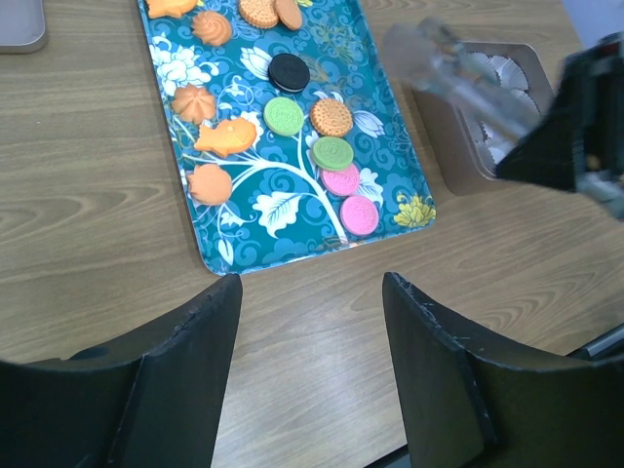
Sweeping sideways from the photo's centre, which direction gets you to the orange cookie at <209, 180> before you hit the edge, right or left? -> left
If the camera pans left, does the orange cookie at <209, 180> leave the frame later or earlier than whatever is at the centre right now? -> later
